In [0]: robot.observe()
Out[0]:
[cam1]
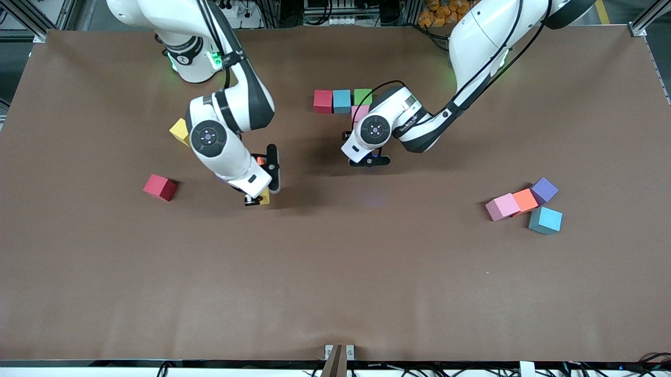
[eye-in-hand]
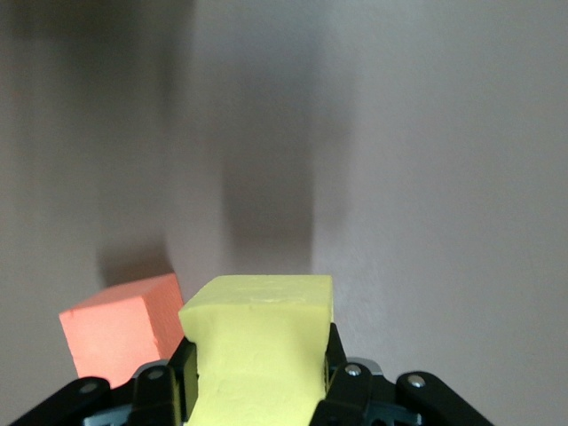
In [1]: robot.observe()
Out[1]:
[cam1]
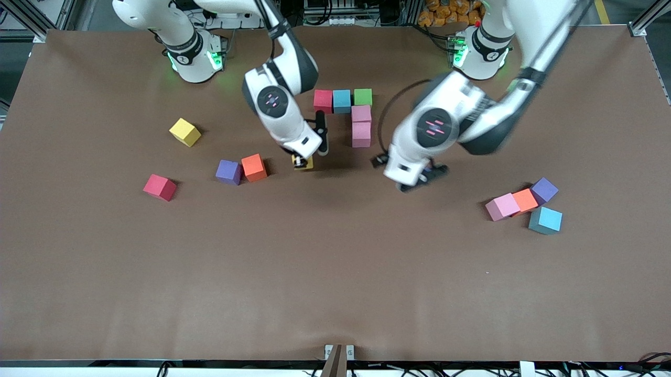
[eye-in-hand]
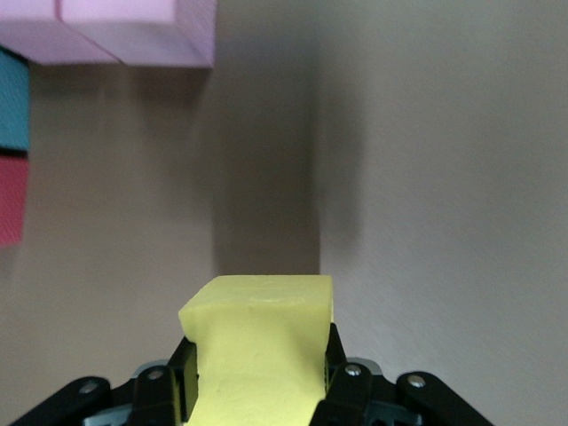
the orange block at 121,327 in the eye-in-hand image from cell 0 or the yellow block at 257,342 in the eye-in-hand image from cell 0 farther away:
The orange block.
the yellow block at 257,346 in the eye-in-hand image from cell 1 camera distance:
129 mm.
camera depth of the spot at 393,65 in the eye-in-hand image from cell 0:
259 mm.
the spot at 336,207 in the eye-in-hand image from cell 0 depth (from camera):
271 mm.
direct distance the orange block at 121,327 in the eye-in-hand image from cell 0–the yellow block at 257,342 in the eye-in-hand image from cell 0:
145 mm.
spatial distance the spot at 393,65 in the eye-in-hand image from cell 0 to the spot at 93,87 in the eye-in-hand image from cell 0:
236 mm.
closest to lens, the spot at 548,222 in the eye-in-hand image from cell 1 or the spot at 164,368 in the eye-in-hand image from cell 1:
The spot at 164,368 in the eye-in-hand image from cell 1.
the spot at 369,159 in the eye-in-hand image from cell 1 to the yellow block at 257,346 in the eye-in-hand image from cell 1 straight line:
142 mm.
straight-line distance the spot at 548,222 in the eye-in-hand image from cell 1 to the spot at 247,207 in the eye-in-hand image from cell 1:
191 mm.
